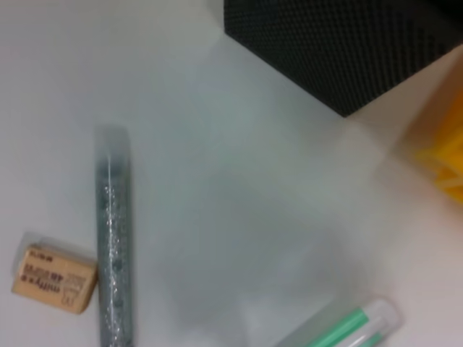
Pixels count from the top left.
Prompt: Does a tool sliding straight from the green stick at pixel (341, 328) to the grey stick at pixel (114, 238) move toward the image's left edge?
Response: yes

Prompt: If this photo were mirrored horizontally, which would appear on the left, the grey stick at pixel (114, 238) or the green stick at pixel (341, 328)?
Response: the green stick

